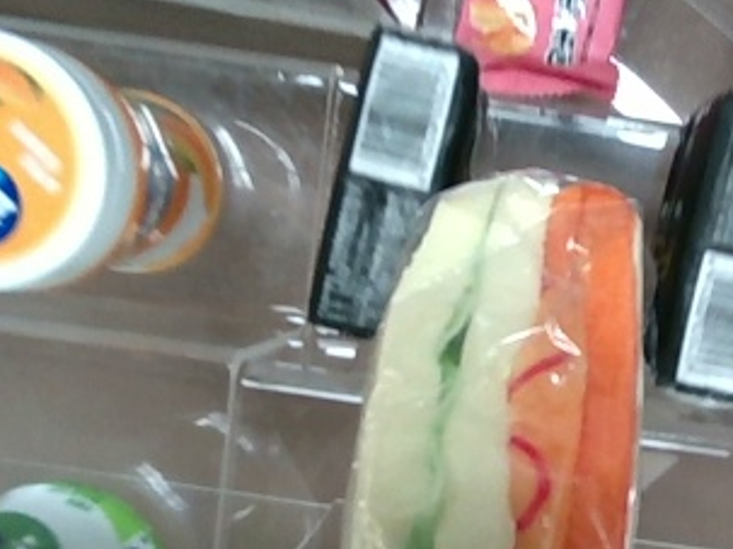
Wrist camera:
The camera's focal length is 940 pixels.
For pixel column 81, row 509 and pixel column 489, row 68, whose distance to the camera is larger? Reply in plain English. The more distant is pixel column 489, row 68.
For pixel column 489, row 252 and pixel column 332, row 526, whose distance to the camera is larger? Reply in plain English. The more distant is pixel column 332, row 526.
For pixel column 105, row 443 and pixel column 707, row 412, whose distance to the camera is larger? Reply in plain English. The more distant is pixel column 105, row 443.
